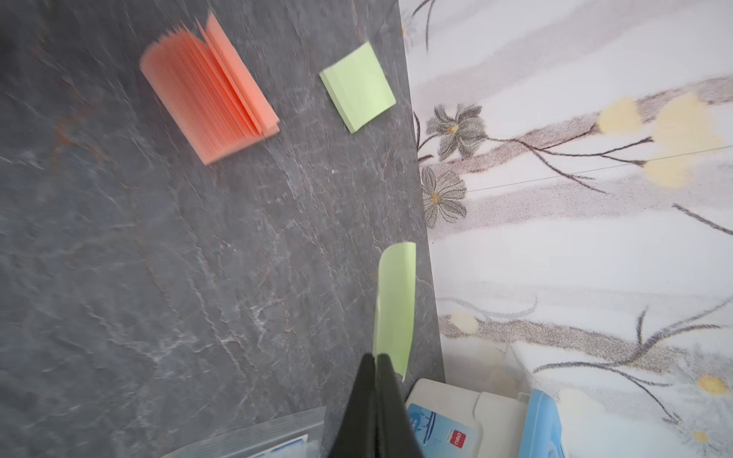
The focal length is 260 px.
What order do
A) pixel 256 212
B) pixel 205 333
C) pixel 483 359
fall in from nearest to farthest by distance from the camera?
pixel 205 333, pixel 256 212, pixel 483 359

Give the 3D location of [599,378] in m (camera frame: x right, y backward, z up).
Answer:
(0.311, -0.355, -0.201)

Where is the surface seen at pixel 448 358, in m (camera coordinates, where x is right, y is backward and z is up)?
(0.141, -0.486, -0.239)

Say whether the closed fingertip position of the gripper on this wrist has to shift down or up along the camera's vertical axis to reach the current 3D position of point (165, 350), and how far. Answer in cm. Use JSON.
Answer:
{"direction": "down", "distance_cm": 4.3}

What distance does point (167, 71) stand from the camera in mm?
196

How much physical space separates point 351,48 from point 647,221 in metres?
0.45

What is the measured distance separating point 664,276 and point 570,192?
0.437 ft

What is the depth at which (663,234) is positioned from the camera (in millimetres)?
303

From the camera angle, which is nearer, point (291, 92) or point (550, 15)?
point (291, 92)

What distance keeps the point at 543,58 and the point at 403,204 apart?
27.5cm

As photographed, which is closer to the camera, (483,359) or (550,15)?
(550,15)

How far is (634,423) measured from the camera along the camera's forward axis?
33.6cm

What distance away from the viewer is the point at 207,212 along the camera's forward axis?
0.23 metres

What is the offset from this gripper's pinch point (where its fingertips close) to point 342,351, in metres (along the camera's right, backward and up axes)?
(-0.039, -0.228, -0.100)

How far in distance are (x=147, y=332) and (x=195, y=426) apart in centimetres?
8.3

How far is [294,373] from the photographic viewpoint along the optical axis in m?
0.28

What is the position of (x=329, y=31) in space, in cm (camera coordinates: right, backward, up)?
(-6.4, -37.3, 25.7)

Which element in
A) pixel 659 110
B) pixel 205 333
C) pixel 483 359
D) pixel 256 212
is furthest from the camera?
pixel 483 359

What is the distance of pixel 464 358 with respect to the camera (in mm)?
468

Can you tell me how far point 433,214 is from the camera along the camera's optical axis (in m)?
0.48

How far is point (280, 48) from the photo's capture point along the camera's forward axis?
31.2cm

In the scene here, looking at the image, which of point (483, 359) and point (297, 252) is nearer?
point (297, 252)

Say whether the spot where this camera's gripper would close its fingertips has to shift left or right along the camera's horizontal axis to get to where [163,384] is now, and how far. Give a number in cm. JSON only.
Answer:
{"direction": "left", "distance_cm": 16.2}

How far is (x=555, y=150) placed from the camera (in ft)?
1.18

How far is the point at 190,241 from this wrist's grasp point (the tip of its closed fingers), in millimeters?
207

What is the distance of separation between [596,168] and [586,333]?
211mm

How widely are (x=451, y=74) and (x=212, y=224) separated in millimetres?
416
